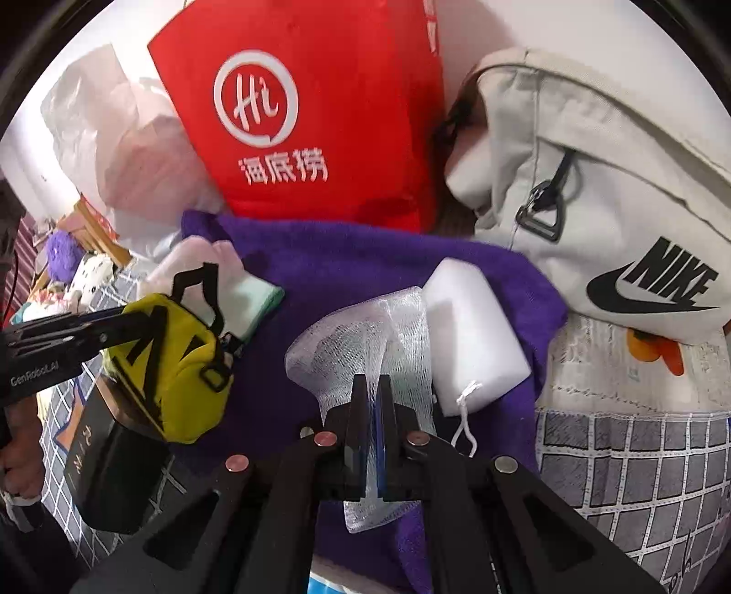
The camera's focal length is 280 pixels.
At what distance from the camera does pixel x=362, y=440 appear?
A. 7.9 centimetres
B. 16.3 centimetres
A. 7.9 centimetres

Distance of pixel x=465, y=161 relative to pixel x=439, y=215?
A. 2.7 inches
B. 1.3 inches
A. 2.7 inches

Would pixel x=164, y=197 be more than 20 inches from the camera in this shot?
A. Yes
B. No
B. No

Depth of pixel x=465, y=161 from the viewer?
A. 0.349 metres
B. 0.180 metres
B. 0.180 metres

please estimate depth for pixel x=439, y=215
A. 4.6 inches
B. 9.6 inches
B. 9.6 inches

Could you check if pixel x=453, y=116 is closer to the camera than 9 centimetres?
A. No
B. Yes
A. No

